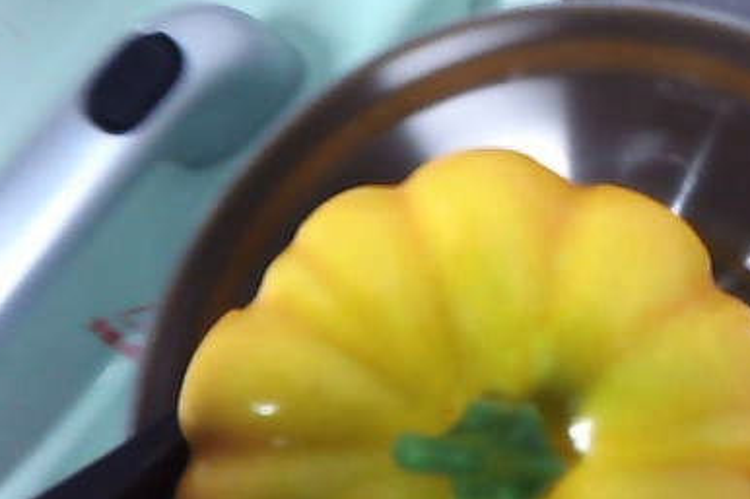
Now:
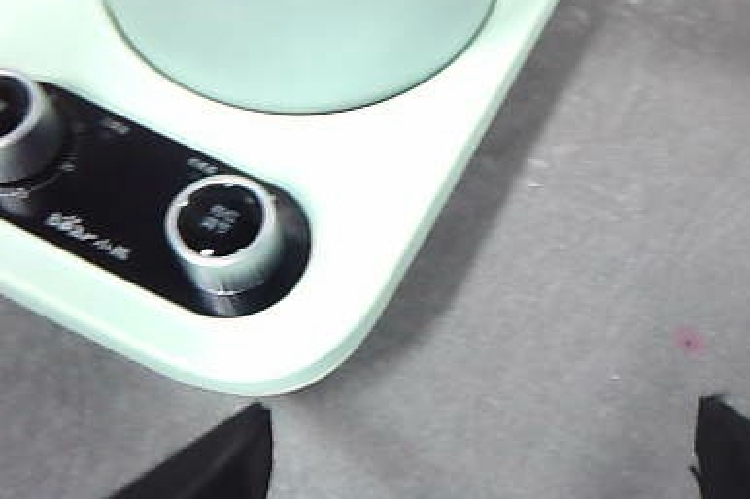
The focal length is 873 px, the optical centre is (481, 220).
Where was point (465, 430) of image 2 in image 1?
out of view
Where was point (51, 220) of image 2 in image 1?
out of view
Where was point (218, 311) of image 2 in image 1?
out of view
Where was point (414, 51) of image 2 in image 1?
out of view
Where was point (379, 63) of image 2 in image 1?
out of view
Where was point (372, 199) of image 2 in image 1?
out of view
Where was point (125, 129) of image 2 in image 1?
out of view
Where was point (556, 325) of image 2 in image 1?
out of view
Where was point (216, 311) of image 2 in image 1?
out of view
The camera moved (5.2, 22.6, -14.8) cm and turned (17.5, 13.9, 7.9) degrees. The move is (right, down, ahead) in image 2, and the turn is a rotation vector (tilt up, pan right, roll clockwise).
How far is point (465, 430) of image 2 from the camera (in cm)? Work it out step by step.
In image 1: out of view, so can't triangulate
Depth ≈ 32.0 cm
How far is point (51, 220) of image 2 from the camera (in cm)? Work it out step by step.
In image 1: out of view, so can't triangulate
Depth ≈ 28.5 cm
